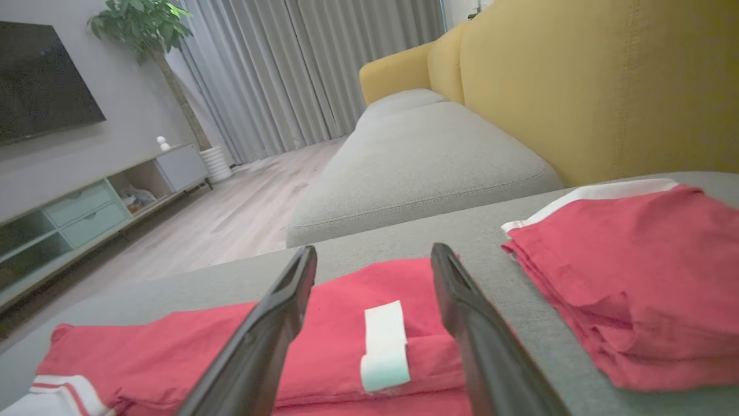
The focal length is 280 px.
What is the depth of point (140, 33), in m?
2.389
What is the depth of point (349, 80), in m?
3.257
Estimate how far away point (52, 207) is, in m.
1.537
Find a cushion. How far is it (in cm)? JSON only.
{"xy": [431, 162], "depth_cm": 59.3}
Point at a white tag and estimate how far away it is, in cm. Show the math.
Position in the image: (384, 346)
Edge pixels: (365, 348), (406, 344)
Apparent size = √((406 - 365)² + (348 - 344)²) = 41 px
Real size ≈ 2.4 cm
Depth = focal length · real size / apparent size = 280 · 2.4 / 41 = 16.4 cm
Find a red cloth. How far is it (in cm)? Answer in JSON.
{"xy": [346, 323], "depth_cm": 20.6}
